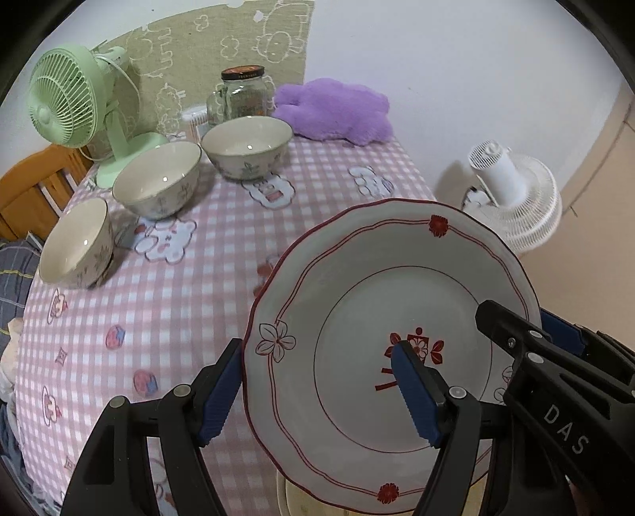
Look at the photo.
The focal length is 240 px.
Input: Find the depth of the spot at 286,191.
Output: 31.6 centimeters
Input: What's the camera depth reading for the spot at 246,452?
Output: 16.2 centimeters
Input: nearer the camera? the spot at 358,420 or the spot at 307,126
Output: the spot at 358,420
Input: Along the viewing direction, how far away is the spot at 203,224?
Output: 27.5 centimeters
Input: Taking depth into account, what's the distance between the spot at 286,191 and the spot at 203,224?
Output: 11.9 centimeters
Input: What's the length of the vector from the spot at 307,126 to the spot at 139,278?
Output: 35.5 centimeters
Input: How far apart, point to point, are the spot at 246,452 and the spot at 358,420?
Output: 11.9 centimeters
